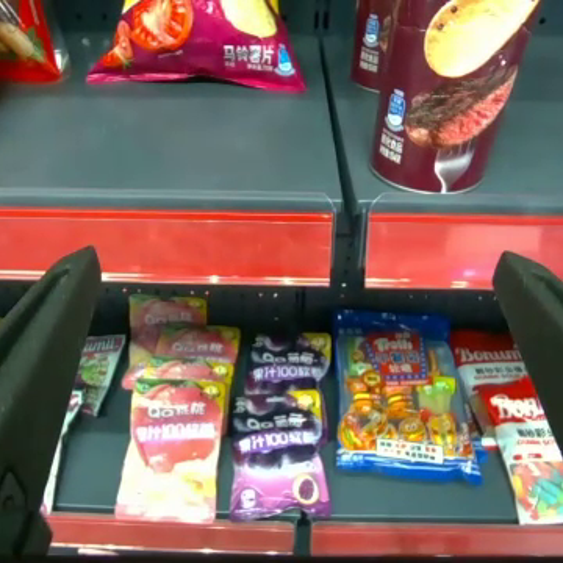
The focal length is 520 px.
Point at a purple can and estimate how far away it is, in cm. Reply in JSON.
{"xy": [451, 94], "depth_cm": 24.8}
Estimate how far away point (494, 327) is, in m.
0.715
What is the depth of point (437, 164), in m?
0.271
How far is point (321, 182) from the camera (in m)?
0.292
